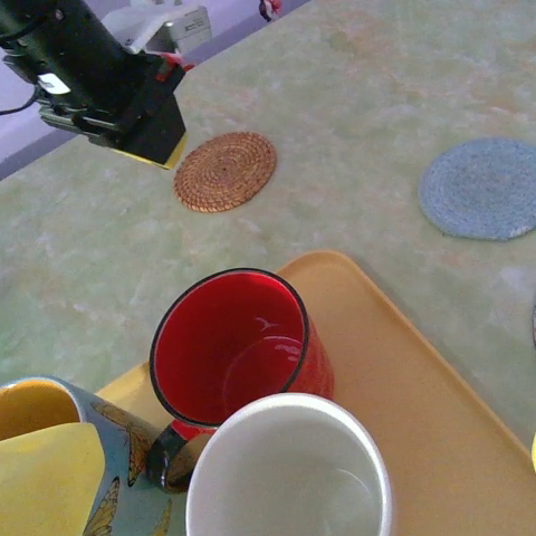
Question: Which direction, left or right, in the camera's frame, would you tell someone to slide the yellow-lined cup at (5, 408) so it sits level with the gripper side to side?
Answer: right

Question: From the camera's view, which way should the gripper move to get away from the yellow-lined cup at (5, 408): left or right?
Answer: right

